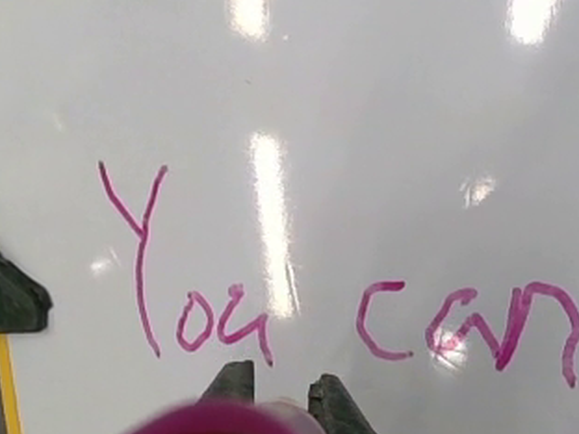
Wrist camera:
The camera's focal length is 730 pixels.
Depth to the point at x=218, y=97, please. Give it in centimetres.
It's 21 cm away.
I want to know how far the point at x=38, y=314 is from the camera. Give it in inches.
Close to 10 in.
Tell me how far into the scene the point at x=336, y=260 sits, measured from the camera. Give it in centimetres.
Estimated at 20 cm.
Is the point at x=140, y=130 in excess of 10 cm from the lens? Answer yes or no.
yes
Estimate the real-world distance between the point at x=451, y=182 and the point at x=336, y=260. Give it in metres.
Just about 0.04 m.
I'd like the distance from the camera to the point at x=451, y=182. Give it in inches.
7 in.
